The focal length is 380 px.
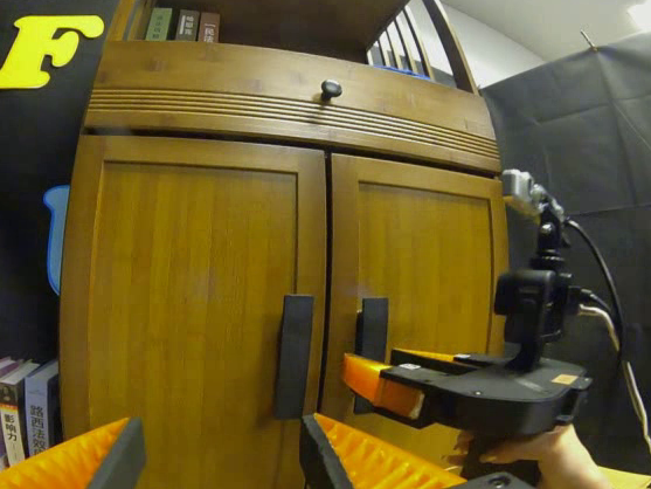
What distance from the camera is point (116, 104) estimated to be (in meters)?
0.352

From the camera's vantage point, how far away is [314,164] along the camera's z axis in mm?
432

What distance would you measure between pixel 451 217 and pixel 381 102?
7.78 inches

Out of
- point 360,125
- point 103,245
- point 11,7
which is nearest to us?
point 103,245

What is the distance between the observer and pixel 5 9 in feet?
2.008

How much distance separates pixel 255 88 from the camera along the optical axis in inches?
16.46

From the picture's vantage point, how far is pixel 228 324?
1.249 ft

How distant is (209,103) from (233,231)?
175 mm

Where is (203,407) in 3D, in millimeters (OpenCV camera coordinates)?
(-123, 207, 361)

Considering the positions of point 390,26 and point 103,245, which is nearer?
point 103,245

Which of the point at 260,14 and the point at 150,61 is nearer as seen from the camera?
the point at 150,61

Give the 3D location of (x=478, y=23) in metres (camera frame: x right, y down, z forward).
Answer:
(1.147, -1.585, 1.930)

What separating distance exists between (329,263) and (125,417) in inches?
11.94

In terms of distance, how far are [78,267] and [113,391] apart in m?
0.157

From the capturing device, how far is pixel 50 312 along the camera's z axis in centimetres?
65.7

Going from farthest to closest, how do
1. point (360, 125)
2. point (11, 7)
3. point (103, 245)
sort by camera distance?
point (11, 7) → point (360, 125) → point (103, 245)

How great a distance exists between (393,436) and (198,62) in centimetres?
61.2

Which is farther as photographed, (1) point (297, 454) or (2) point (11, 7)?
(2) point (11, 7)

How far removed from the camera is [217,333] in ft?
1.231

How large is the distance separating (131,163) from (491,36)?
2553 mm

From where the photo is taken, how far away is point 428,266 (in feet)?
1.567

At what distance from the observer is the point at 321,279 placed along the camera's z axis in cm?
42.3

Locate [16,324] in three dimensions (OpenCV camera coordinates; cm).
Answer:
(-66.9, 21.3, 60.4)
